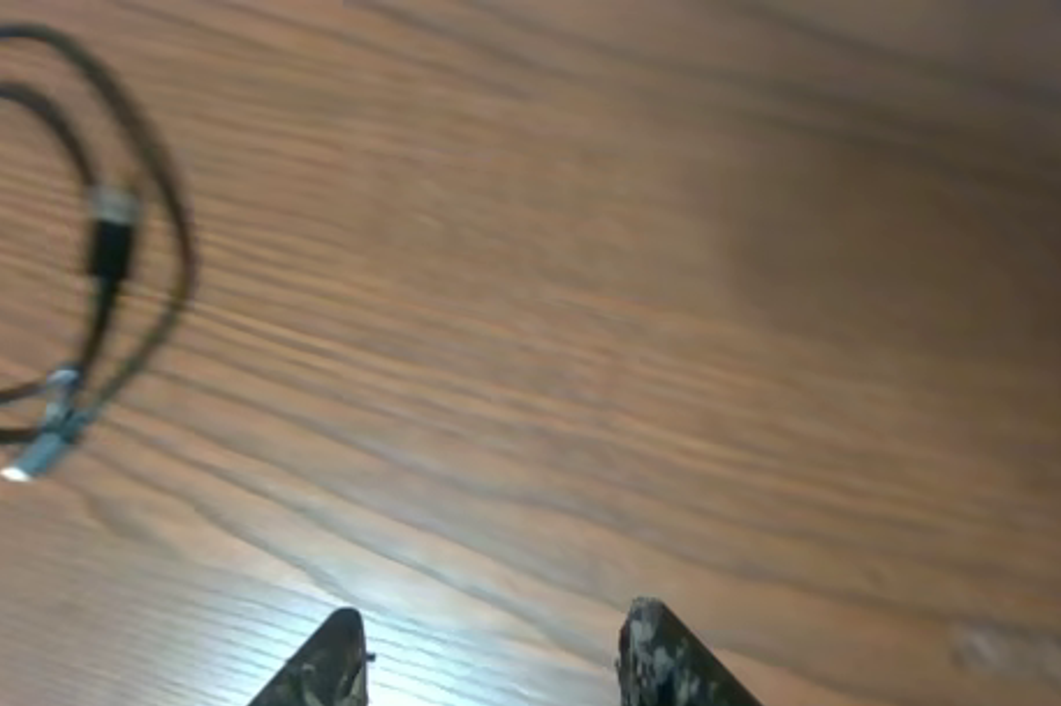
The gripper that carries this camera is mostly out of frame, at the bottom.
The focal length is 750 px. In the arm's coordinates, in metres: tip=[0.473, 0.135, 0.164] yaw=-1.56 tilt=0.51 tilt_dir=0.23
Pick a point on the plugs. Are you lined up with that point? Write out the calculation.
Plugs: pixel (112, 232)
Spot straight below the gripper: (546, 547)
Gap right in the image ~ -0.164 m
Gap up in the image ~ 0.117 m
Image right, in the arm's axes = (cos(yaw), sin(yaw)) = (cos(-1.56), sin(-1.56)) = (0.011, -1.000)
Image up, in the arm's axes = (-sin(yaw), cos(yaw)) = (1.000, 0.011)
Move = gap right * image right + gap up * image up = -0.164 * (0.011, -1.000) + 0.117 * (1.000, 0.011) = (0.115, 0.165) m
Target = tip + move = (0.473, 0.135) + (0.115, 0.165) = (0.588, 0.300) m
Length of the move = sqrt(0.115**2 + 0.165**2) = 0.201 m
Lined up (within 0.02 m)? 0.201 >= 0.02, so no
